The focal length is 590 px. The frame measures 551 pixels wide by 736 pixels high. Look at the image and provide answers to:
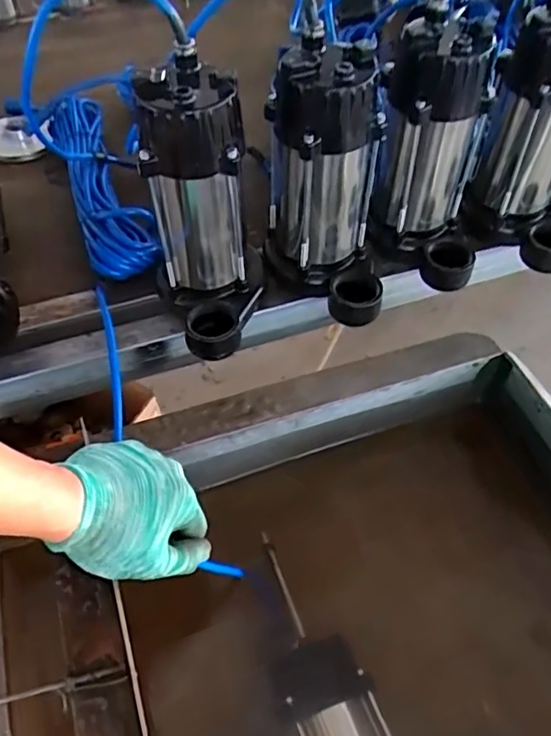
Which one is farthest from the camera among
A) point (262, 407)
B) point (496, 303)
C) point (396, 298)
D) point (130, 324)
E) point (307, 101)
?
point (496, 303)

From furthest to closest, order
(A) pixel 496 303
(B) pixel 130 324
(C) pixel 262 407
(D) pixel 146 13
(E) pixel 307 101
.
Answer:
(A) pixel 496 303 → (D) pixel 146 13 → (B) pixel 130 324 → (C) pixel 262 407 → (E) pixel 307 101

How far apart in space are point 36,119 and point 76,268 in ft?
0.932

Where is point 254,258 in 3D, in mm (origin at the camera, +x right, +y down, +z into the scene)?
(-24, -125, 667)

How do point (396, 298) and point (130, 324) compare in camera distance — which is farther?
point (396, 298)

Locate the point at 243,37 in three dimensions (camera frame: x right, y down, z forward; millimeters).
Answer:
(-57, -585, 1040)

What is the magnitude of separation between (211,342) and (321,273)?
15.6cm

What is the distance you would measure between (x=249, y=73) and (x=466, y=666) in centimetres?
93.6

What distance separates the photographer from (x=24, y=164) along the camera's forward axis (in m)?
0.850

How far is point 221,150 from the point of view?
19.62 inches

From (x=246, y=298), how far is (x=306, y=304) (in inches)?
3.05

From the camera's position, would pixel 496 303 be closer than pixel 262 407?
No

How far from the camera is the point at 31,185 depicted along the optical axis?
83.6 centimetres

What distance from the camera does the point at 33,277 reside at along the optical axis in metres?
0.710

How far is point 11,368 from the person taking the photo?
60.5cm

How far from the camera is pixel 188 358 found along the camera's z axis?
2.196ft

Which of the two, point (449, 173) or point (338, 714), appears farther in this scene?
point (449, 173)

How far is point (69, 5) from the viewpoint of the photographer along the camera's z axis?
3.895 ft

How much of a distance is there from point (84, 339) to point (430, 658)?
48.0 centimetres

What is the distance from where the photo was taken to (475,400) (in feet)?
2.332

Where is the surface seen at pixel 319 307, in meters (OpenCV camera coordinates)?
(0.051, -0.070, 0.679)

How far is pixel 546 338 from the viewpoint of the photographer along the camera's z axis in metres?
1.729

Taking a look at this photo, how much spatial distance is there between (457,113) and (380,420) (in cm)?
32.1
